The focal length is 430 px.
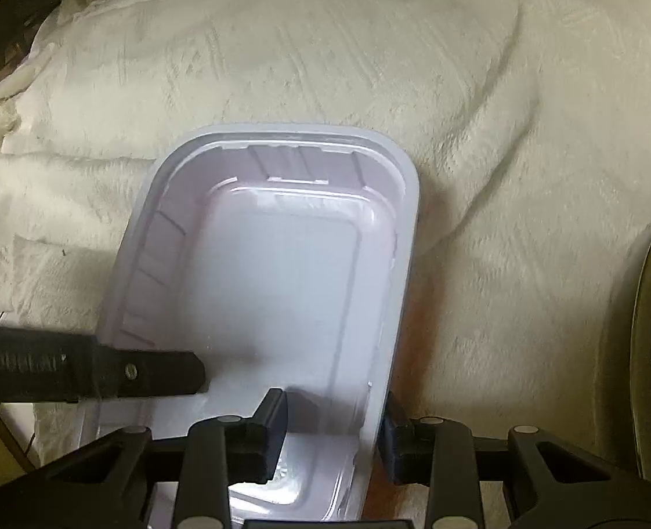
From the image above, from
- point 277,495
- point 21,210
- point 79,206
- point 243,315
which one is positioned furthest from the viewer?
point 21,210

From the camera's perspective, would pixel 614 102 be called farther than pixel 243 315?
Yes

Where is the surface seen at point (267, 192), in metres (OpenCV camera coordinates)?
(-0.023, -0.029, 0.171)

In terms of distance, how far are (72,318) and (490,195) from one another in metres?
0.224

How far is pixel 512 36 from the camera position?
0.704 ft

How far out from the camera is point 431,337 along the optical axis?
16.4 centimetres

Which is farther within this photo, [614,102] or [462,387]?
[614,102]

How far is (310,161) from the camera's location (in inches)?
6.17

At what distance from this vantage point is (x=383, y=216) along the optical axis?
0.158m

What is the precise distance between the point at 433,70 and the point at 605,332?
0.501 feet

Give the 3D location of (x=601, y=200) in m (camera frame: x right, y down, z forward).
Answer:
(0.139, -0.034, 0.183)

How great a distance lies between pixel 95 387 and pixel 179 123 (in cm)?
18.9

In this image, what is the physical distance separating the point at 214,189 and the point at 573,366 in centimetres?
16.4

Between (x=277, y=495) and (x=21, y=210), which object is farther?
(x=21, y=210)

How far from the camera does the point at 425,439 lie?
0.302ft

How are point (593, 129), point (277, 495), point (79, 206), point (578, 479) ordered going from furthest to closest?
point (79, 206), point (593, 129), point (277, 495), point (578, 479)

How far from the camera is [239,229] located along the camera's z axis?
17.1cm

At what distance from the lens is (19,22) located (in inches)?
18.69

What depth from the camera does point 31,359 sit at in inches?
3.99

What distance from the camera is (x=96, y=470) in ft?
0.223

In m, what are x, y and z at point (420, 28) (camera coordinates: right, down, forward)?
(0.054, -0.137, 0.217)

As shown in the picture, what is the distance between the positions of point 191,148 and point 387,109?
3.90 inches

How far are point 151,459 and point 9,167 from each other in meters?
0.380
